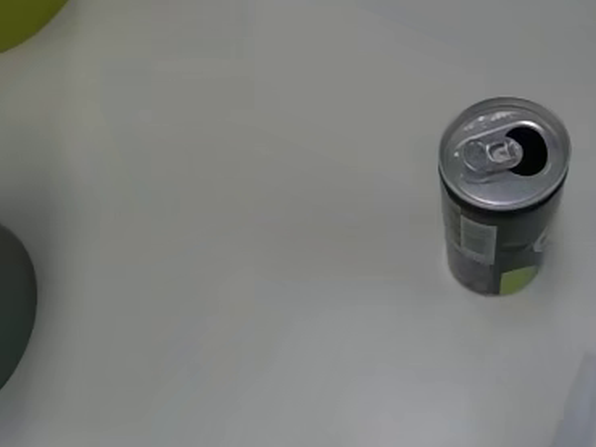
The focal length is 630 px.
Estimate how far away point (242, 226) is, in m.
0.39
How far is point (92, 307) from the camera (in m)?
0.39
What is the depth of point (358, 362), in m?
0.34
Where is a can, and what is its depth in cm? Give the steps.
Location: (501, 181)
Edges: (441, 181), (556, 210)
Apparent size = √((556 - 441)² + (210 - 181)²) = 119 px
Actual size ≈ 5.1 cm
Distance from the camera = focal length × actual size / apparent size = 630 × 5.1 / 119 = 27.0 cm
